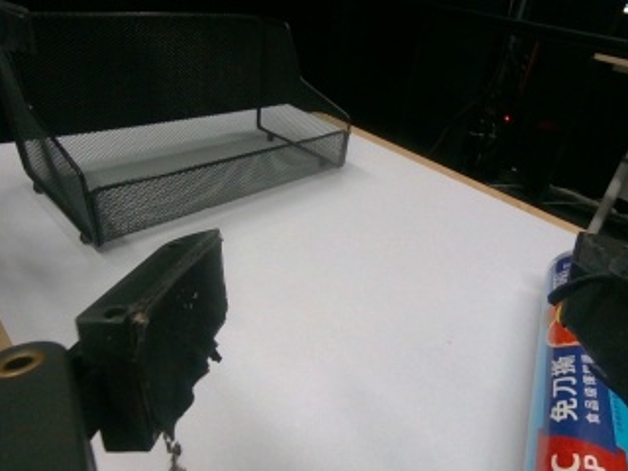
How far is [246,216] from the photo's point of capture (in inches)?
17.42

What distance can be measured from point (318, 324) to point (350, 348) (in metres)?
0.031

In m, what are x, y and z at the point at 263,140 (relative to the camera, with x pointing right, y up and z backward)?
(-0.070, 0.136, -0.617)

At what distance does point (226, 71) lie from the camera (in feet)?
1.783

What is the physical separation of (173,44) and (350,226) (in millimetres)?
290

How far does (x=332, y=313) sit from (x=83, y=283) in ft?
0.628

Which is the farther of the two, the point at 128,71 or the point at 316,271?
the point at 128,71

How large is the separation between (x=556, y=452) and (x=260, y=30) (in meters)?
0.535

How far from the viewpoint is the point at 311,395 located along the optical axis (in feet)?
0.883

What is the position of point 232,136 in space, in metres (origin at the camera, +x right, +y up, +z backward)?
(-0.114, 0.141, -0.618)

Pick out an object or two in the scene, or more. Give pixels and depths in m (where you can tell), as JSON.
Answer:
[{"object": "roll", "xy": [574, 417], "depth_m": 0.204}, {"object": "mesh tray", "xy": [181, 148]}]

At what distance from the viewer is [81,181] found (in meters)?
0.328

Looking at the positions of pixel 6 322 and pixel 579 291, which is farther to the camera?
pixel 6 322

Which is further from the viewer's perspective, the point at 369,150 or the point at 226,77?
the point at 369,150

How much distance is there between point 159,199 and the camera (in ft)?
1.269

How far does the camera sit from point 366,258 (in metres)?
0.399

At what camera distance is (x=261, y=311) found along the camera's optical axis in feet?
1.083

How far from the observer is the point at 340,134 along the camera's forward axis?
0.508m
